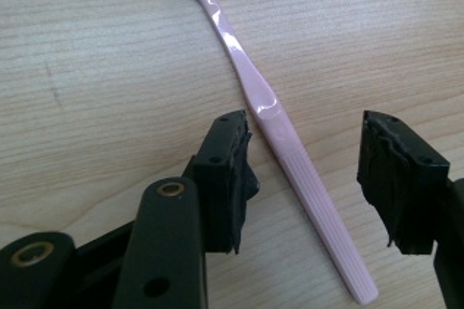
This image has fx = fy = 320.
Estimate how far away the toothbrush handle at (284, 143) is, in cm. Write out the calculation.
True size ≈ 1.2 cm
Edge pixels: (275, 149), (298, 137)
Apparent size = √((298 - 275)² + (149 - 137)²) = 26 px
Distance from the camera = focal length × true size / apparent size = 320 × 1.2 / 26 = 14.8 cm
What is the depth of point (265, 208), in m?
0.14
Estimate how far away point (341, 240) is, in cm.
14.7
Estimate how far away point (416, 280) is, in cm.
16.2
